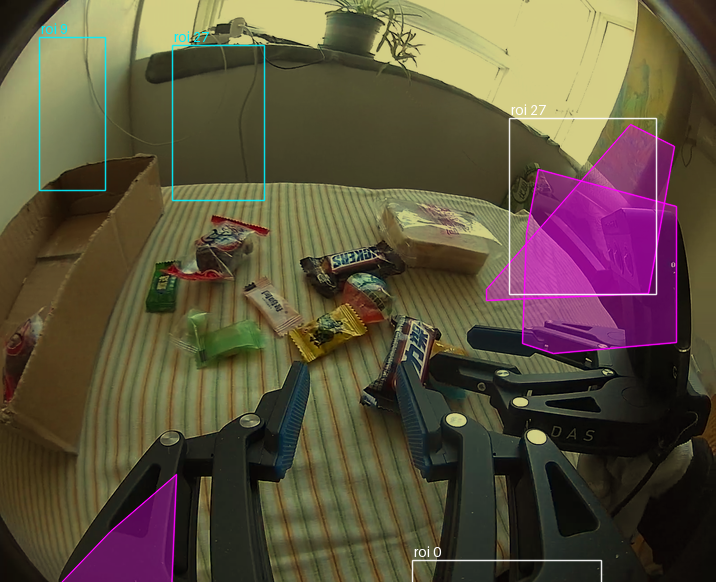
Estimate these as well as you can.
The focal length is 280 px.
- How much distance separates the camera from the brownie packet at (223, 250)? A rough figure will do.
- 0.17 m
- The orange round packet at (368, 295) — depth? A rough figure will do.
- 0.19 m
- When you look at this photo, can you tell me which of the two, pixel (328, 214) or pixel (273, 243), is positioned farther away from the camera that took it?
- Pixel (328, 214)
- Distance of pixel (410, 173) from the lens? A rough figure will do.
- 0.70 m
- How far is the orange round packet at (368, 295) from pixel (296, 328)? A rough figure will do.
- 0.06 m
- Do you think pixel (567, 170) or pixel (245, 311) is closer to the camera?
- Pixel (245, 311)
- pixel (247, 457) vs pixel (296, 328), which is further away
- Pixel (296, 328)
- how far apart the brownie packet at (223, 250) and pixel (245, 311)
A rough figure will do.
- 0.05 m
